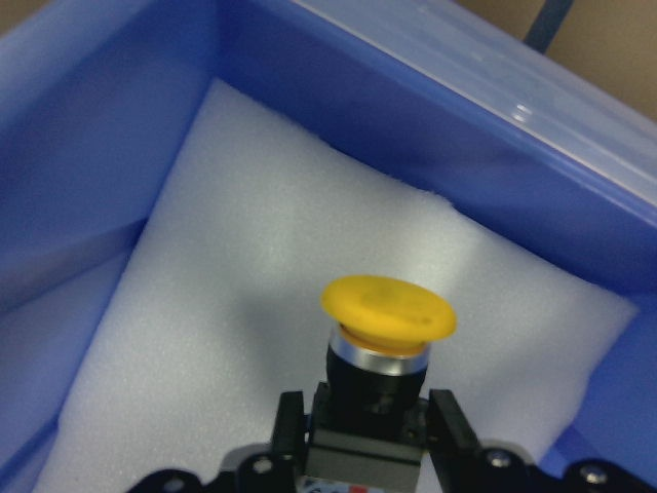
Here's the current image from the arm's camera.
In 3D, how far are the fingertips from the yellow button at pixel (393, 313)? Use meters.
0.05
